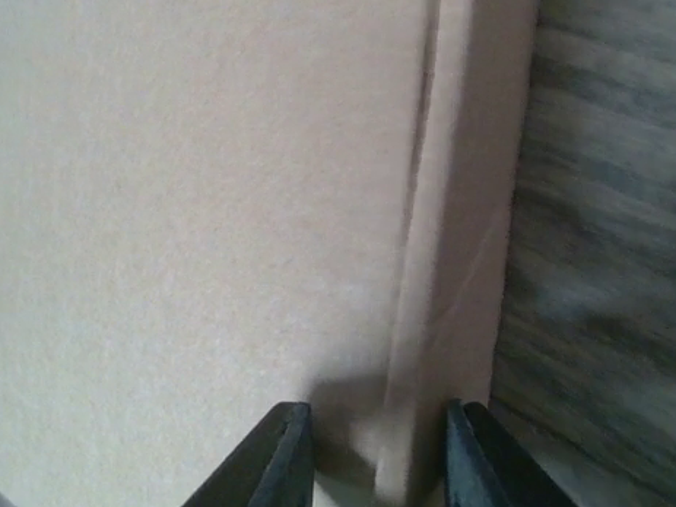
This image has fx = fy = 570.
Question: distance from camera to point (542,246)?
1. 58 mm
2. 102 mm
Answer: 2

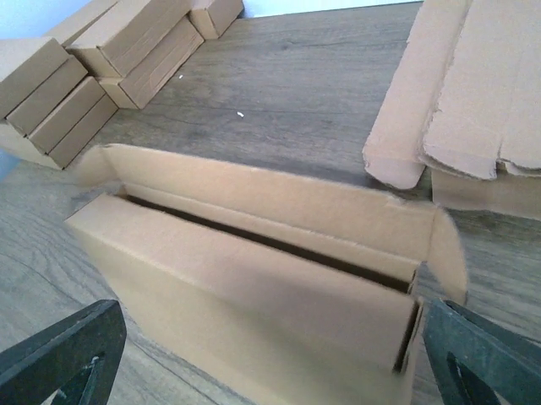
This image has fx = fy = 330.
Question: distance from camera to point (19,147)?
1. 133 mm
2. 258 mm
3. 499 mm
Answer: 3

